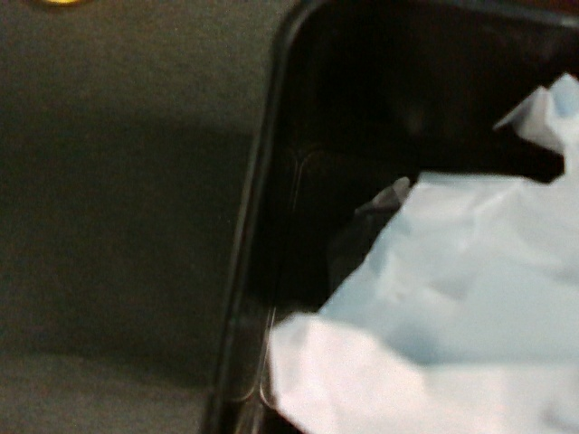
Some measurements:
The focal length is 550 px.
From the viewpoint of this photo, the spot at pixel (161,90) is 18.9 centimetres away.
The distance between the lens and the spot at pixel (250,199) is 6.0 centimetres.
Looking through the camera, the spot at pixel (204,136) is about 19.0 centimetres away.
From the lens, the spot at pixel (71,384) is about 19.2 centimetres away.
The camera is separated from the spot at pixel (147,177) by 19.0 centimetres.
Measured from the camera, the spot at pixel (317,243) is 18.8 centimetres away.
